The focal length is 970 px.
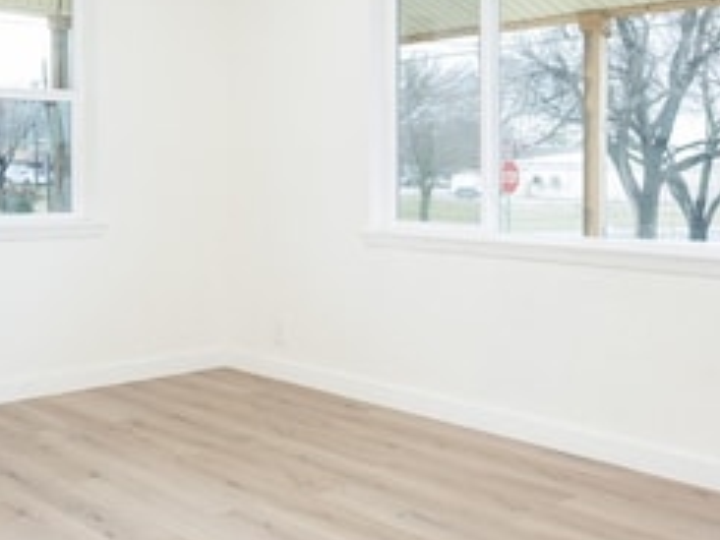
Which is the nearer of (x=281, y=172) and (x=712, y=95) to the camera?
(x=712, y=95)

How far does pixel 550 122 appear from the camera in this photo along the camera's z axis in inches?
172

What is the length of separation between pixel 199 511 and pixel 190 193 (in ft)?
8.27

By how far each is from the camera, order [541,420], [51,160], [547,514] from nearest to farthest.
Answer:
[547,514]
[541,420]
[51,160]

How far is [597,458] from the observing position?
162 inches

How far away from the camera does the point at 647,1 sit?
156 inches

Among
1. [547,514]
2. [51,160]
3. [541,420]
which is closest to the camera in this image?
[547,514]

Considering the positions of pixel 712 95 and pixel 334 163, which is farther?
pixel 334 163

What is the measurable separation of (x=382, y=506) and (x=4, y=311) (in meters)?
2.33

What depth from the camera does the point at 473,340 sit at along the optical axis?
4.57 meters

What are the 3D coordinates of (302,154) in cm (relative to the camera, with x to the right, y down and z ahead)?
(-32, -64, 528)

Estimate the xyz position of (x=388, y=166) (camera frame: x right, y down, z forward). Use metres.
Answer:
(0.14, -0.54, 5.01)

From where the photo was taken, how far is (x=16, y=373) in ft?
16.1

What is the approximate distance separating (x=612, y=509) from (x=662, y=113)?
61.2 inches

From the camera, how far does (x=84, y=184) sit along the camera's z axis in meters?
5.19

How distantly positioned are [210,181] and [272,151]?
1.52 ft

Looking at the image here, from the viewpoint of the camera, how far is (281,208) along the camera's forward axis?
5.43 m

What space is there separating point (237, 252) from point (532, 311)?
2046mm

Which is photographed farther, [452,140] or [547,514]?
[452,140]

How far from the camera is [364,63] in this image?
492cm

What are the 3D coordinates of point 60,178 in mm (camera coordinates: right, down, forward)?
(-1621, -499, 5144)

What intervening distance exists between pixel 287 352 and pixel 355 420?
36.1 inches

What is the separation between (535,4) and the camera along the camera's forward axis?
14.3 feet
